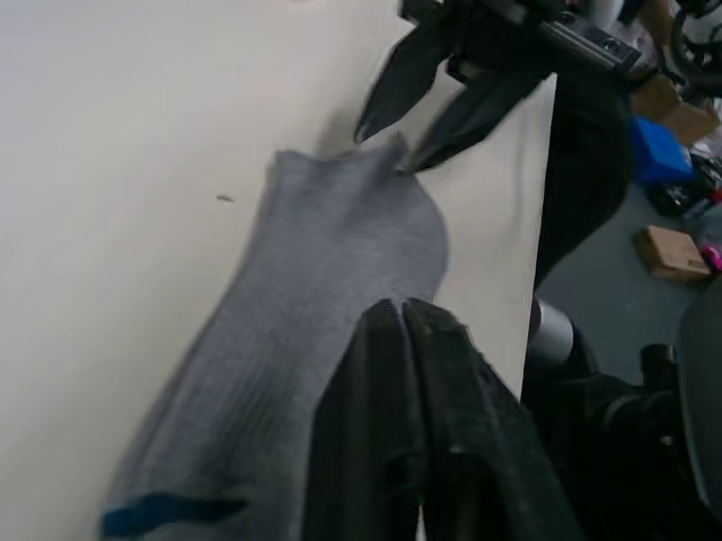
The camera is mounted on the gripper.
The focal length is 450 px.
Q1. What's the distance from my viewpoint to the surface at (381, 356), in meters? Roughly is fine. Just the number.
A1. 0.07

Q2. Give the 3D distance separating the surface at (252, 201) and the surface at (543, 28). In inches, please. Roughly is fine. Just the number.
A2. 6

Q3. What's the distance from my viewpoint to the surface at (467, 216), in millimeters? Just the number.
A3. 266

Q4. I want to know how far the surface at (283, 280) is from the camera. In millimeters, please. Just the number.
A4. 189

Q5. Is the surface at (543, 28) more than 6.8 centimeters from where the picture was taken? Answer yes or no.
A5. yes

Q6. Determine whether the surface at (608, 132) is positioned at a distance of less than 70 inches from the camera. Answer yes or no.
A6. yes

